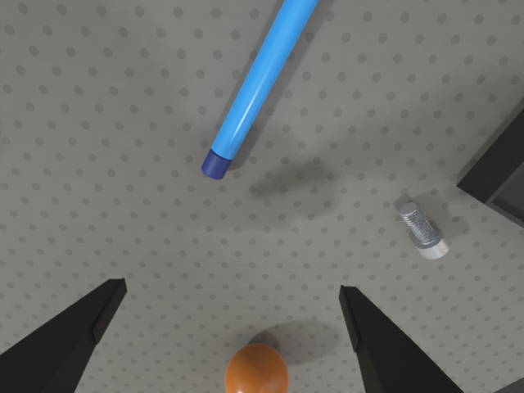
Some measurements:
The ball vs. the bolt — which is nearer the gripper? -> ball
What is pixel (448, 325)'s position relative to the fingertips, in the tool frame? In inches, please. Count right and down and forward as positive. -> (5.3, 3.0, 1.9)
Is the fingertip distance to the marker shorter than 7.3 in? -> Yes.
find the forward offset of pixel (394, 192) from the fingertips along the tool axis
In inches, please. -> 2.0
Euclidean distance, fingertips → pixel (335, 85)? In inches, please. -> 4.0
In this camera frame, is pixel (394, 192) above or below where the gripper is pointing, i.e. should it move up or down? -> up
